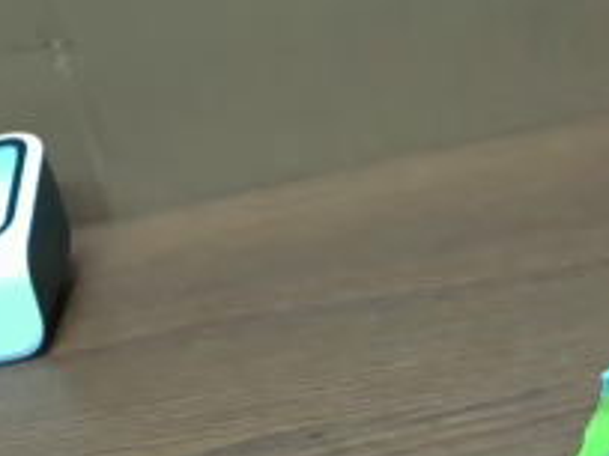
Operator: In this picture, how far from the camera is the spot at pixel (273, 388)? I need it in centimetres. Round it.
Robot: Roughly 44 cm from the viewpoint.
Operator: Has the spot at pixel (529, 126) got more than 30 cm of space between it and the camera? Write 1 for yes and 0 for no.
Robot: 1
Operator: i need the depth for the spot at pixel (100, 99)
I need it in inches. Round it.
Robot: About 24 in.
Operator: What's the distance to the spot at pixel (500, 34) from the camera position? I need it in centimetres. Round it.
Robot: About 59 cm.
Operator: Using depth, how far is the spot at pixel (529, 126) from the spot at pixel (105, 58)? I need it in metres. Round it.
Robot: I'd say 0.27 m.
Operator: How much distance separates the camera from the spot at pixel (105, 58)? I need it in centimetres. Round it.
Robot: The depth is 60 cm.
